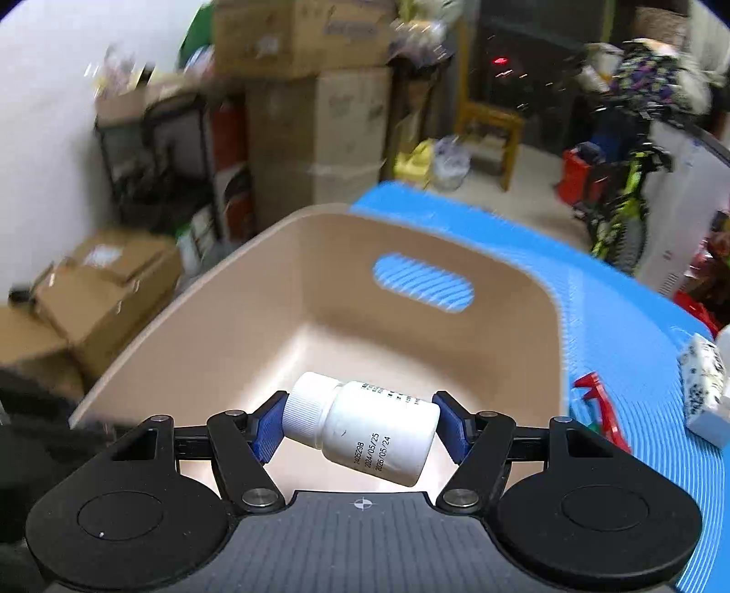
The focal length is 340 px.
Find the depth of the spot at [434, 363].
1) 9.3 cm 2) 50.2 cm 3) 16.3 cm 4) 28.6 cm
4
What's the spatial distance between the spot at [320, 61] and the spot at [559, 320]?
1) 76.3 cm 2) 54.4 cm
1
What depth would a depth sensor at the camera report for the spot at [445, 227]?
1) 47.1 cm 2) 125.7 cm 3) 76.9 cm 4) 28.8 cm
1
So is the spot at [559, 320] further from the camera than 30 cm, would you say?
1) No 2) Yes
1
Find the distance between the spot at [264, 46] and the camera.
1) 53.4 cm 2) 99.2 cm 3) 28.8 cm
1
Please compare the spot at [320, 61] and the spot at [429, 246] and say which is nearer to the camera.
1) the spot at [429, 246] 2) the spot at [320, 61]
1
How far is the spot at [323, 161] from me, looking through this camera?
1) 81.6 cm 2) 154.2 cm 3) 551.0 cm 4) 291.5 cm
1
